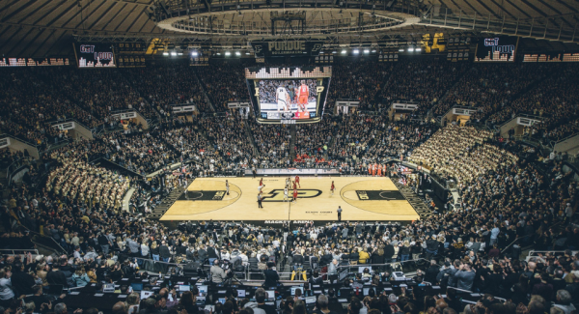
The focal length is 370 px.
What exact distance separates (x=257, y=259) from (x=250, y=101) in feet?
118

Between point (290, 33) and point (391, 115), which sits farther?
point (391, 115)

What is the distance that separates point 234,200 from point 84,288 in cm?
2041

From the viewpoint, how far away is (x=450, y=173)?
31.2 metres

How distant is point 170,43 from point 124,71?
8809mm

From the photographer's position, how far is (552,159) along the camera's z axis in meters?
23.4

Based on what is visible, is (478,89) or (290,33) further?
(478,89)

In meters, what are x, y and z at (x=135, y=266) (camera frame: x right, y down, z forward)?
(-6.09, 4.32, 14.55)

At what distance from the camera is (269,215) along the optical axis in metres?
27.6

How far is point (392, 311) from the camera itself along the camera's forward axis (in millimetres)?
8430

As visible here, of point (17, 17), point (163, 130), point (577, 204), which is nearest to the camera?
point (577, 204)

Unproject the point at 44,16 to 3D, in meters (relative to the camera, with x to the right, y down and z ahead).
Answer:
(-19.14, -10.95, 28.77)

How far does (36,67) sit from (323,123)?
107ft

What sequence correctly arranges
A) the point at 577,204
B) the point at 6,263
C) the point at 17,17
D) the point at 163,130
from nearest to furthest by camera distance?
the point at 6,263 → the point at 577,204 → the point at 17,17 → the point at 163,130

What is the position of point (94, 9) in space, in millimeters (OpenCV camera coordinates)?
(-15689, -11854, 29516)

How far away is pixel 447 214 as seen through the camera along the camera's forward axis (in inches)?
883

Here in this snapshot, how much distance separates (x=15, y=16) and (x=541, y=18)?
3777 centimetres

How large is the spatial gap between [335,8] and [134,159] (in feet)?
79.4

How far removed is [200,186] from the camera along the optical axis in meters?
34.5

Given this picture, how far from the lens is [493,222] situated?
18.0m

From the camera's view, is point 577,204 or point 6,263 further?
point 577,204

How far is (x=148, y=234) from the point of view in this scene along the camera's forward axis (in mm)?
19172

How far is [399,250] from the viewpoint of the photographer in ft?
55.7
